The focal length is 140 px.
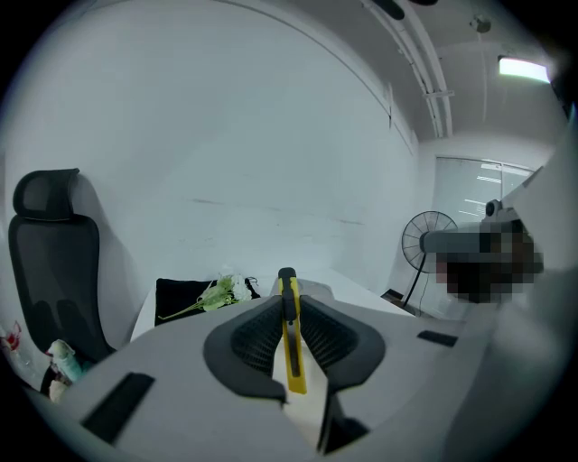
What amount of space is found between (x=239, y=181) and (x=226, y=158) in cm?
9.4

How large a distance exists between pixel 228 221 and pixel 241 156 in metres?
0.24

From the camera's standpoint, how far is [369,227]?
1011 millimetres

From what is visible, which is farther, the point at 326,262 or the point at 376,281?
the point at 376,281

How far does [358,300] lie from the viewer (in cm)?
54.4

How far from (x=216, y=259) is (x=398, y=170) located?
5.648 feet

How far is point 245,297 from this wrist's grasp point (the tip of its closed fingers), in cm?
32.5

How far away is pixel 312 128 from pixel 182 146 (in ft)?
1.77

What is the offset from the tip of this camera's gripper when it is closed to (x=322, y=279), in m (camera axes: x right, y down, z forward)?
(0.170, 0.207, 0.588)

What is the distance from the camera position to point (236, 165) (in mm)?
434

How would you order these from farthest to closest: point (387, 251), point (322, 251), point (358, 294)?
point (387, 251), point (322, 251), point (358, 294)

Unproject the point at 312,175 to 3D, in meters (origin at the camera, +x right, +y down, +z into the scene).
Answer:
(0.110, -0.263, 0.612)

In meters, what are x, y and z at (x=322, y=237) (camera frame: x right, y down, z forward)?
(0.185, 0.038, 0.747)

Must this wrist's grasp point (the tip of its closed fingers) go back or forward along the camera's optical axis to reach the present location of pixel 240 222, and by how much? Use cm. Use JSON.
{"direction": "forward", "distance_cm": 38.4}

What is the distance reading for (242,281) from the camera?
0.39 metres

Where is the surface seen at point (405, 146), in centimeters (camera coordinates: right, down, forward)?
(134.4, -98.7, 114.9)

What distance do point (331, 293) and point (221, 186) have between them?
52.8 cm

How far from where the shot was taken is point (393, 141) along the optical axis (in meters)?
0.97

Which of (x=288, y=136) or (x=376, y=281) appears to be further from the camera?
(x=376, y=281)

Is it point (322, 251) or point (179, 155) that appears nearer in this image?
point (179, 155)

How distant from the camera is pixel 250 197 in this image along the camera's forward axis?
0.49 meters

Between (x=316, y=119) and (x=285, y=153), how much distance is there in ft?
0.85

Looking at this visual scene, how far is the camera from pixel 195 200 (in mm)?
393

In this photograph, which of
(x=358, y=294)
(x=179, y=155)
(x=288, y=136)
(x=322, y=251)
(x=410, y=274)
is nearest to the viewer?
(x=179, y=155)

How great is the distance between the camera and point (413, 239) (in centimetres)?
148.6

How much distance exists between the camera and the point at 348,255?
3.054 feet

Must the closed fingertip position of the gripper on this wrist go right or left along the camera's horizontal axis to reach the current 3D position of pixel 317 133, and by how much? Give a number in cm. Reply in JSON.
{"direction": "right", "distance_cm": 12.4}
